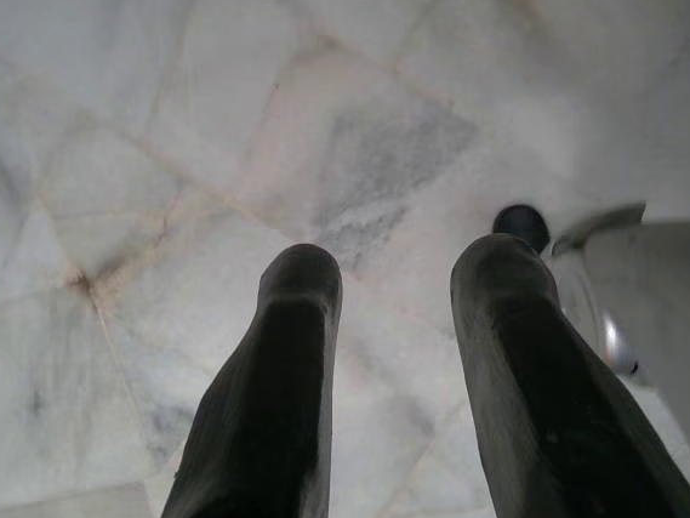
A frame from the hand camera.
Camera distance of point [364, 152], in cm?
60.6 centimeters
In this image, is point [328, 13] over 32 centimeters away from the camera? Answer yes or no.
yes
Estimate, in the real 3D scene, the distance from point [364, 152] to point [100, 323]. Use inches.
17.5 inches
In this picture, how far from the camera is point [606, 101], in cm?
55.3 centimeters
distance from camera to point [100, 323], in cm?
70.8 centimeters
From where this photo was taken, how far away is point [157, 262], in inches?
26.7 inches
